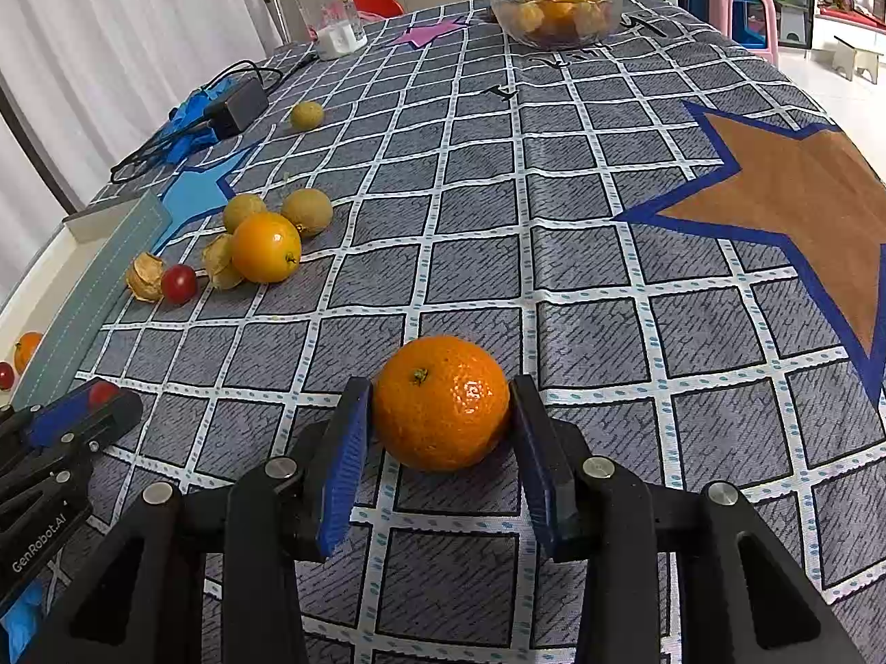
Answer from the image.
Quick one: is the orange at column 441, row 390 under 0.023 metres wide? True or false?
false
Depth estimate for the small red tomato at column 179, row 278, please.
roughly 0.202 metres
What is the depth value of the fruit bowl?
roughly 0.310 metres
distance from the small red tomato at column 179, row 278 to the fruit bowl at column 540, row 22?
roughly 0.337 metres
